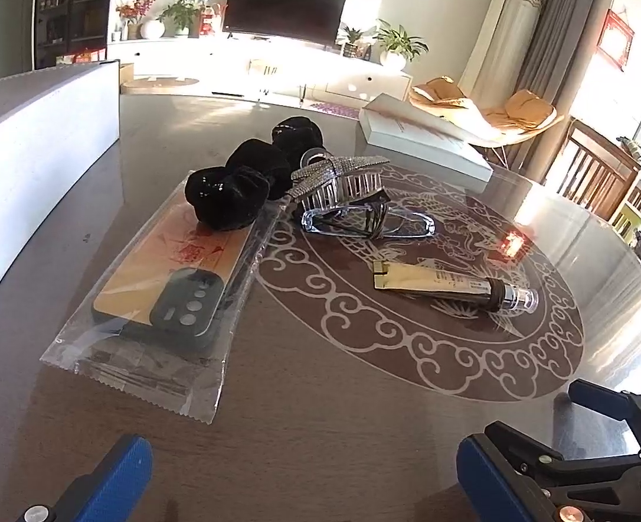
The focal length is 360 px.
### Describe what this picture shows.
A shiny brown table with a decorative round pattern holds a phone case in a clear plastic bag, a hair clip with black decorations, a small gold tube and white boxes, with a living room behind it and gripper jaws at the bottom edge.

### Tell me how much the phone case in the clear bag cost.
I can't tell what the phone case cost from the photo.

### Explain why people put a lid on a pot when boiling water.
A lid traps heat and steam, so the water boils faster and uses less energy.

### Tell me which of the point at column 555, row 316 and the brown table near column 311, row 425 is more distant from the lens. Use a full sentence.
For the point at column 555, row 316 versus the brown table near column 311, row 425, the deeper object is the point at column 555, row 316.

